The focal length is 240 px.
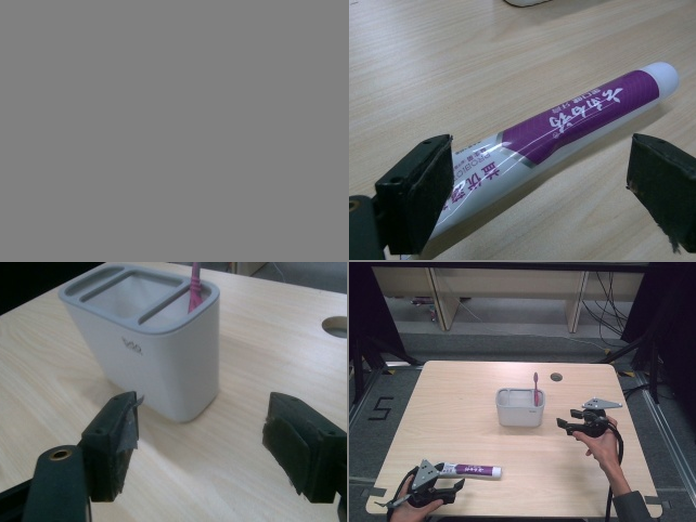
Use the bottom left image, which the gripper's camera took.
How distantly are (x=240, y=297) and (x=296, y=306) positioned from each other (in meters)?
0.089

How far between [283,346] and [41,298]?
1.584ft

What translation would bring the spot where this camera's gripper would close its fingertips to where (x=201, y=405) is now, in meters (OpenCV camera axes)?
(0.015, 0.007, 0.120)

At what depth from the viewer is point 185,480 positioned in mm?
203

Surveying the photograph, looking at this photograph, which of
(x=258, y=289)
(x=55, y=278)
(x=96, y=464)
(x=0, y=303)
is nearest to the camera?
(x=96, y=464)

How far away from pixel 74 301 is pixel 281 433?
19.7 cm

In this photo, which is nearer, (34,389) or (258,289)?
(34,389)

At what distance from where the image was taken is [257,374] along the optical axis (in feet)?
0.883

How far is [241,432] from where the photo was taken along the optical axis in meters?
0.224

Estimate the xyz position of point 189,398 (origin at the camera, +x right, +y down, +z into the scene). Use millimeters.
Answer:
(14, 5, 212)

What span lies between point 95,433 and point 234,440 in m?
0.174

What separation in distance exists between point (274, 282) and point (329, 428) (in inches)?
16.02

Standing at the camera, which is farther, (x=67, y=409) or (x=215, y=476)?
(x=67, y=409)

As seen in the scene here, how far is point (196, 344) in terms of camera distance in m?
0.178

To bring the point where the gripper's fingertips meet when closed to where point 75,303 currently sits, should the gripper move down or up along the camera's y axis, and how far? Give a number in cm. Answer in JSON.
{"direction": "up", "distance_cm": 8.2}

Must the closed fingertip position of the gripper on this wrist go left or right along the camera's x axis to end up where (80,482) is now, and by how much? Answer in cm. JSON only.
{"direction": "left", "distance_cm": 3.4}

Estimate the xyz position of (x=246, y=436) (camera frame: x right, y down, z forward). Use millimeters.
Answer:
(69, 42, 221)

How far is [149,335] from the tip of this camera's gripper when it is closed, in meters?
0.070

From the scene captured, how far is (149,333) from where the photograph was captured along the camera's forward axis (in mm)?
157

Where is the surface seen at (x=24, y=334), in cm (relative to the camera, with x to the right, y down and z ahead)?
(-25.6, -10.0, 41.0)

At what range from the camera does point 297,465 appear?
7.5 cm

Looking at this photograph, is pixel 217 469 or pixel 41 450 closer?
pixel 217 469

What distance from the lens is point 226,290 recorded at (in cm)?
40.6

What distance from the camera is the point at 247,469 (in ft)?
0.657

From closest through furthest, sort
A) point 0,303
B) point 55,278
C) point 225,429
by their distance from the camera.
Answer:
point 225,429 < point 0,303 < point 55,278

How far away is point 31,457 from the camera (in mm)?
244

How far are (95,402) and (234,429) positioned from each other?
16.1 cm
